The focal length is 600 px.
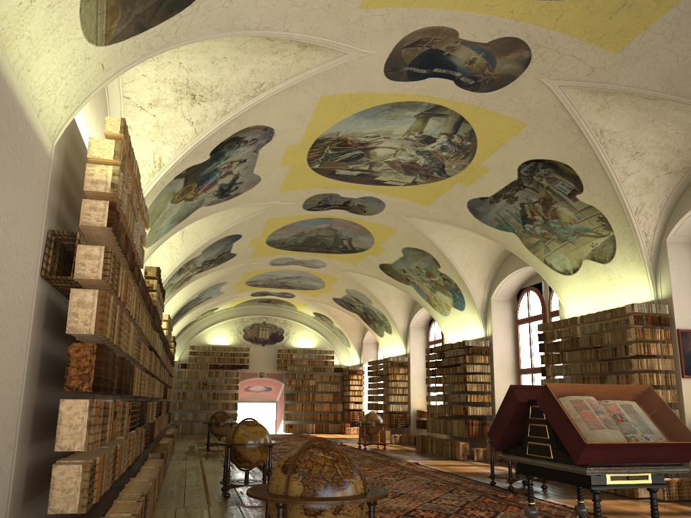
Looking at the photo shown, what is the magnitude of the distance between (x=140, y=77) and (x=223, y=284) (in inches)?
715

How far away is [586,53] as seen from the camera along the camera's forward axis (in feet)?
31.6

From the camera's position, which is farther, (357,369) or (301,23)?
(357,369)

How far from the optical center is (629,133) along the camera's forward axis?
11407mm

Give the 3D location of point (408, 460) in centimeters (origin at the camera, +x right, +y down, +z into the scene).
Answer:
(199, 598, 1890)

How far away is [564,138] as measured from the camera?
11902 mm

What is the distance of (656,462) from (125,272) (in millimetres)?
6312

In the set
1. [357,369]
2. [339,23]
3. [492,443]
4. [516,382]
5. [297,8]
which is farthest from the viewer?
[357,369]

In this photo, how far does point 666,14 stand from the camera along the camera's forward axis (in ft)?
27.8

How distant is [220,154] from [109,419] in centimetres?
608

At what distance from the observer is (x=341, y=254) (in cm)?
2326

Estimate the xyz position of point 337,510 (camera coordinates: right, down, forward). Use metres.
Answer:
(-0.07, 2.00, 4.99)

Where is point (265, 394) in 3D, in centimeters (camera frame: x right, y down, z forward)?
(-500, 771, 3739)

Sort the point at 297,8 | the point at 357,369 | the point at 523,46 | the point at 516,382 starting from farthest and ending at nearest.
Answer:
the point at 357,369 > the point at 516,382 > the point at 523,46 > the point at 297,8

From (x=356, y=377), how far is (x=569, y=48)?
26.9 metres

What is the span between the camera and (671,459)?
18.6 feet

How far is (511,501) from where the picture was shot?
1094cm

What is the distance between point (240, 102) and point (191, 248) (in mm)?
8418

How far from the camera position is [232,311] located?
3575 centimetres

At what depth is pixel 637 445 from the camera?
5.46 meters

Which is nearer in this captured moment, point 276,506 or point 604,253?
point 276,506

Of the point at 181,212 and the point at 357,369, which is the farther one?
the point at 357,369

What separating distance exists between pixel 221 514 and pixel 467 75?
8.52 metres
